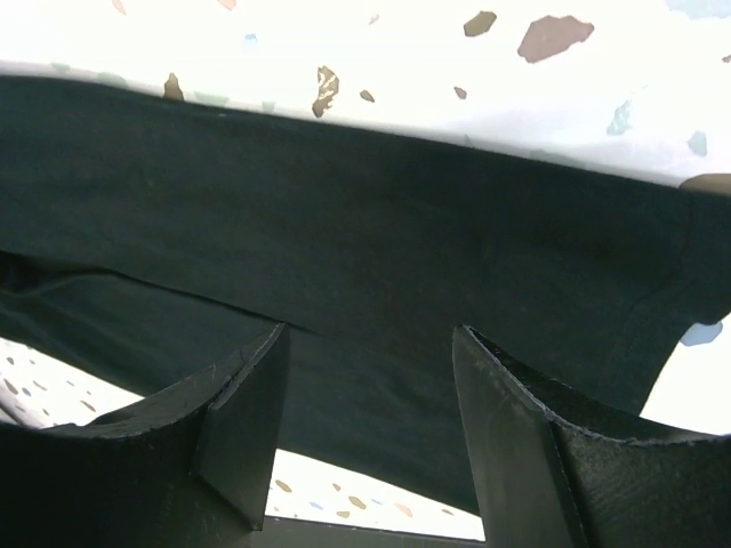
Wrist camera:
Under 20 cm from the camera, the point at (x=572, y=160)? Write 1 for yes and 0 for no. 1
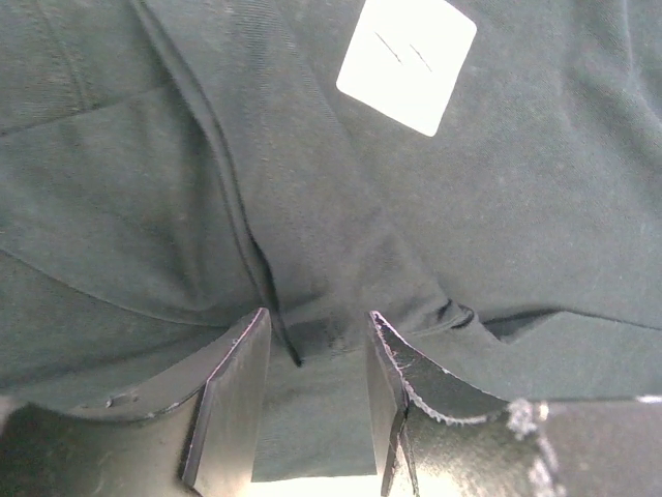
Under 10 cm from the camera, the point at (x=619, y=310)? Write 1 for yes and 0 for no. 0
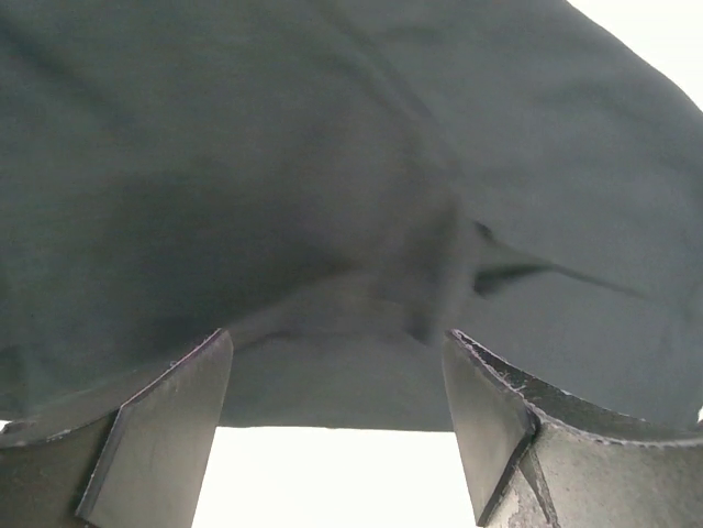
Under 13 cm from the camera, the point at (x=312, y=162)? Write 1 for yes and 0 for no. 0
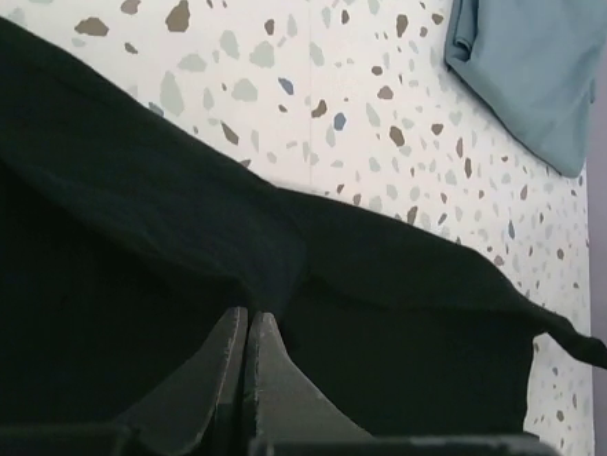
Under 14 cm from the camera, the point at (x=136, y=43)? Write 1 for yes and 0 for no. 0
